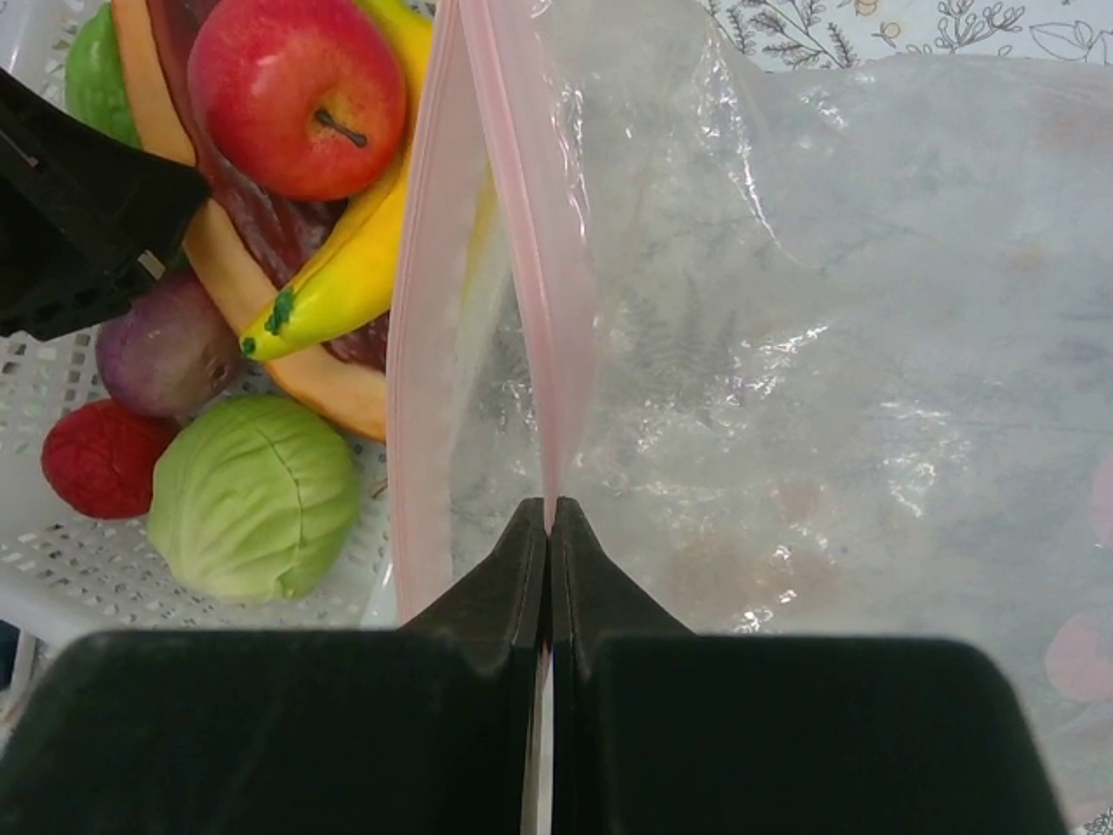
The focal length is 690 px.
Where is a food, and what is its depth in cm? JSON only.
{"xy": [256, 486], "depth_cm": 28.6}
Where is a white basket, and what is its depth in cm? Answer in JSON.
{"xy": [79, 574], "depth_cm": 30.9}
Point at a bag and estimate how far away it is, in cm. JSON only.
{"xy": [786, 320], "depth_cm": 32.4}
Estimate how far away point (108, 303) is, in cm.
24.3
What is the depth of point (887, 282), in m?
0.313
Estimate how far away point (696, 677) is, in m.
0.033
